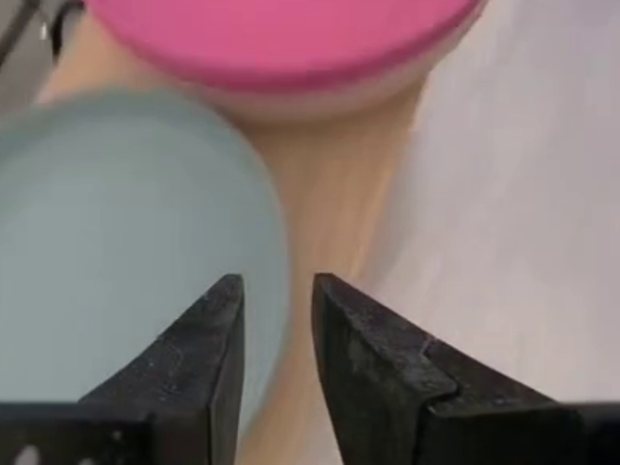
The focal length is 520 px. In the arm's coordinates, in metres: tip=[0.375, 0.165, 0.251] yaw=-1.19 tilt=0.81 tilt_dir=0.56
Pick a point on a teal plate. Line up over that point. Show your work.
Teal plate: at (89, 257)
Going straight down, the gripper lands at: (309, 374)
Gap right in the image ≈ -0.097 m
Gap up in the image ≈ 0.054 m
Image right, in the arm's axes = (cos(yaw), sin(yaw)) = (cos(-1.19), sin(-1.19)) = (0.372, -0.928)
Image up, in the arm's axes = (-sin(yaw), cos(yaw)) = (0.928, 0.372)
Move = gap right * image right + gap up * image up = -0.097 * (0.372, -0.928) + 0.054 * (0.928, 0.372) = (0.014, 0.110) m
New position = tip + move = (0.375, 0.165) + (0.014, 0.110) = (0.389, 0.275) m
Length of the move = sqrt(0.014^2 + 0.110^2) = 0.111 m
Lined up already (within 0.02 m)? 0.111 >= 0.02, so no
